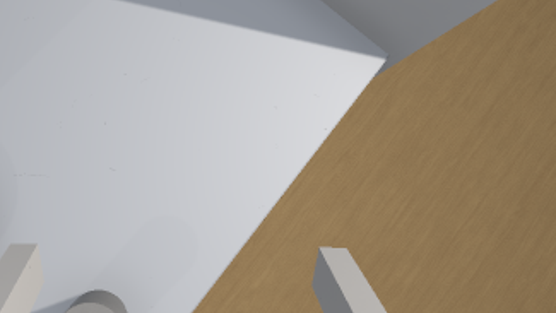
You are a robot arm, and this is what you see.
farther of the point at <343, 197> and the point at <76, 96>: the point at <343, 197>
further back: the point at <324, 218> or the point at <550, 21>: the point at <550, 21>
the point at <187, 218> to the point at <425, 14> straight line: 0.9 ft
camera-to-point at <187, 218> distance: 1.2 ft
